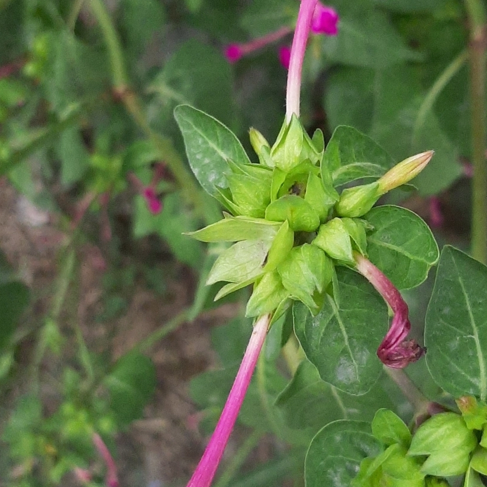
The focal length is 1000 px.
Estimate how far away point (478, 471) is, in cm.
15.0
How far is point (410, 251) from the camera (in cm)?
14.4
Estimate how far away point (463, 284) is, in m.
0.155
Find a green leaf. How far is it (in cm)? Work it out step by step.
Location: (345, 334)
Endpoints: (342, 389), (348, 271)
Size in the image = √((348 - 342)² + (389 - 271)²) = 118 px
Physical size ≈ 1.8 cm
Distance from the camera = focal length · physical size / size in the image = 1000 · 1.8 / 118 = 15.3 cm
